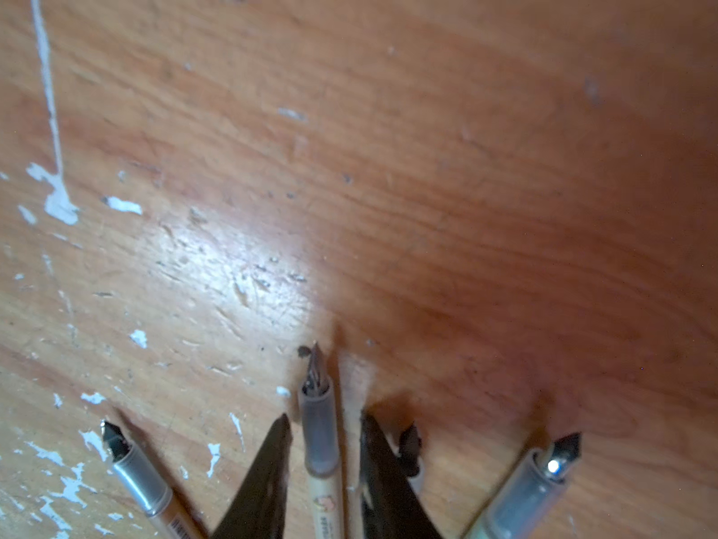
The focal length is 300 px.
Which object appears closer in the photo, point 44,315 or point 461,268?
point 461,268

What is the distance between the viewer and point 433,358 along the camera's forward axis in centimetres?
8.5

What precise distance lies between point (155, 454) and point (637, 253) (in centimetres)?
17.0

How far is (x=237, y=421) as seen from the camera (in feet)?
0.345

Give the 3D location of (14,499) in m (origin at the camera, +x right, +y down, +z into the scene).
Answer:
(-0.203, 0.127, 0.158)

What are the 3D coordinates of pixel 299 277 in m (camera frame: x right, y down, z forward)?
(-0.016, 0.002, 0.078)

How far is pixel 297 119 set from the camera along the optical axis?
6.2 cm

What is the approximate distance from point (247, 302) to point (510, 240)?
67 millimetres

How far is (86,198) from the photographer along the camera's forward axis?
7.4 cm

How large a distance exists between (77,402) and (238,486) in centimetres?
7.3

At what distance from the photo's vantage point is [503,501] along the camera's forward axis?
100 mm

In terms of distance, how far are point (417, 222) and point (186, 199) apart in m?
0.057

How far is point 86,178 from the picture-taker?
0.234ft

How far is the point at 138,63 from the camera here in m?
0.059

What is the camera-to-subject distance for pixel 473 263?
0.239 ft

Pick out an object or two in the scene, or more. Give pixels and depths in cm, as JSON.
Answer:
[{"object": "tan pen", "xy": [321, 452], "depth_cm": 8.9}]

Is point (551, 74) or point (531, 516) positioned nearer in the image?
point (551, 74)

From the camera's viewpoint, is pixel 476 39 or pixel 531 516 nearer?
pixel 476 39
